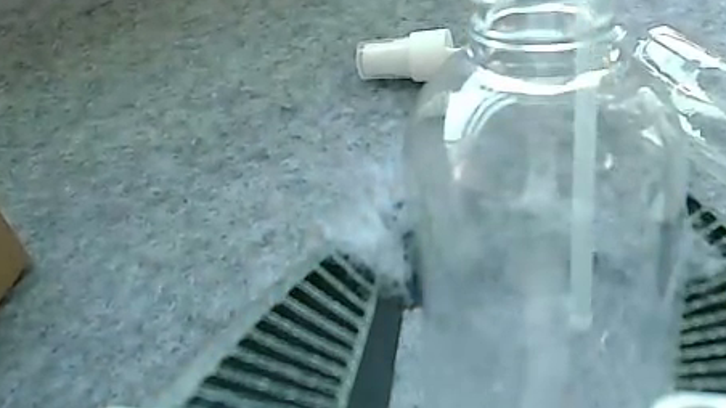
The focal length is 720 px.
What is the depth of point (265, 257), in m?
0.258
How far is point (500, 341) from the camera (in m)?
0.109
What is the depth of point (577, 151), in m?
0.103
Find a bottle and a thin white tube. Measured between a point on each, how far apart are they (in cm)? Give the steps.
Bottle: at (548, 158), depth ≈ 10.3 cm
Thin white tube: at (587, 153), depth ≈ 10.3 cm
Offset in the image plane ≈ 0.6 cm
Depth offset = 10.3 - 10.3 = 0.0 cm
Straight-line distance = √(offset in the image plane² + depth offset²) = √(0.6² + 0.0²) = 0.6 cm
